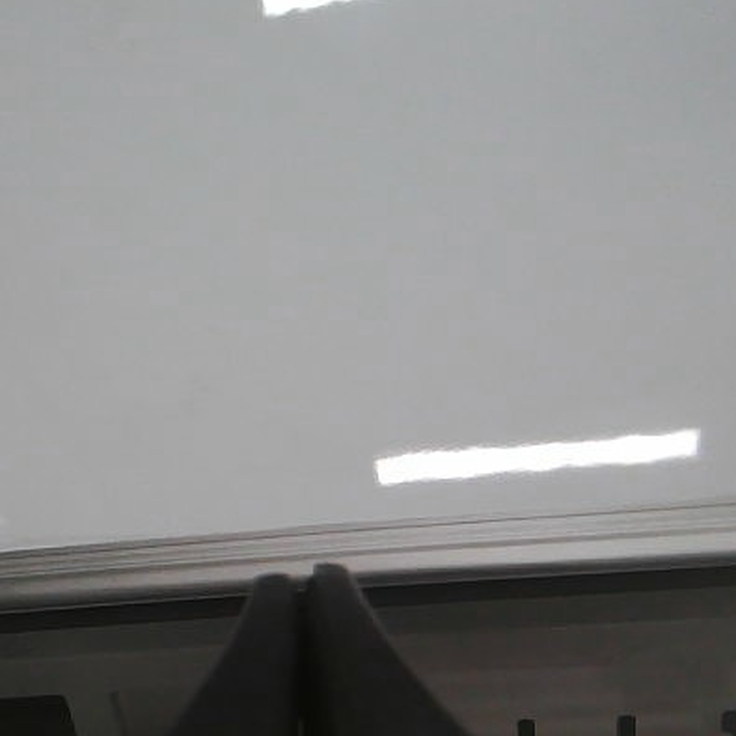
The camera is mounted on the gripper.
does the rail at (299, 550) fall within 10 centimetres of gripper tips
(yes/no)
no

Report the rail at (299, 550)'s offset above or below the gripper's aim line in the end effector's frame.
9.0 centimetres down

